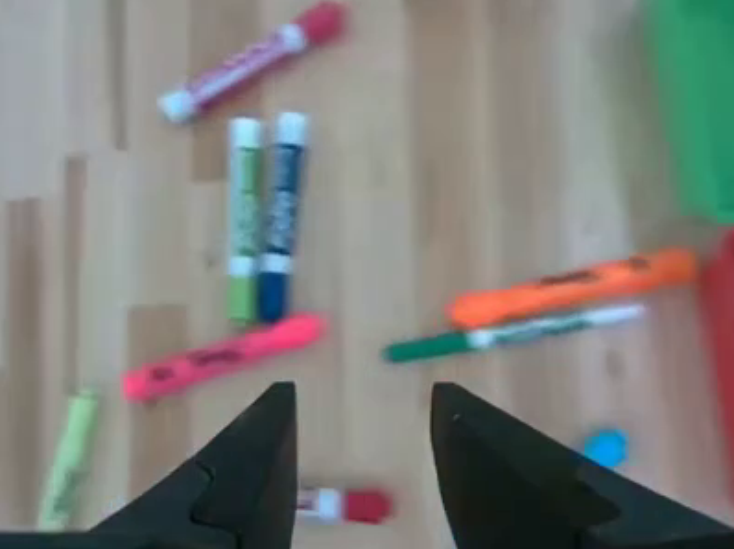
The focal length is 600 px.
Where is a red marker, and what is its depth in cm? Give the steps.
Location: (318, 23)
Edges: (167, 115), (343, 10)
Size in pixels = √((343 - 167)² + (115 - 10)²) = 205 px
Actual size ≈ 12.0 cm
Distance from the camera = focal length · actual size / size in pixels = 600 · 12.0 / 205 = 35.1 cm
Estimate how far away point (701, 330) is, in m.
0.307
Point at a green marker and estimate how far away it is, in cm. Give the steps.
Location: (532, 330)
Edges: (384, 355), (642, 311)
Size in pixels = √((642 - 384)² + (355 - 311)²) = 262 px
Actual size ≈ 13.6 cm
Distance from the camera = focal length · actual size / size in pixels = 600 · 13.6 / 262 = 31.1 cm
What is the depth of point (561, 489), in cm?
6.5
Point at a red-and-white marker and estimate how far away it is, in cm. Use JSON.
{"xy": [327, 505], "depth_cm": 32.3}
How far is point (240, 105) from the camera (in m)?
0.365
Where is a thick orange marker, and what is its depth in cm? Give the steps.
Location: (639, 275)
Edges: (450, 316), (695, 262)
Size in pixels = √((695 - 450)² + (316 - 262)²) = 251 px
Actual size ≈ 12.4 cm
Distance from the camera = focal length · actual size / size in pixels = 600 · 12.4 / 251 = 29.6 cm
